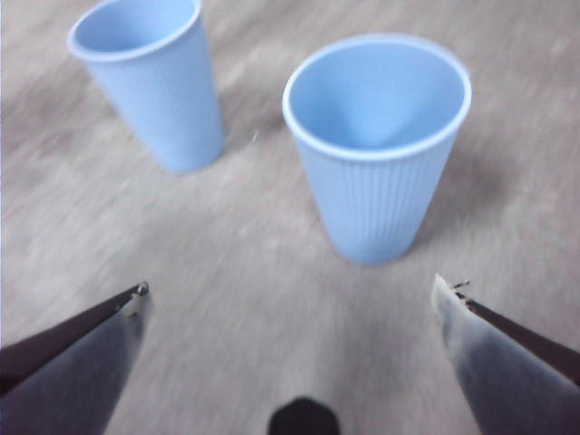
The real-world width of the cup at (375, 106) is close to eight centimetres.
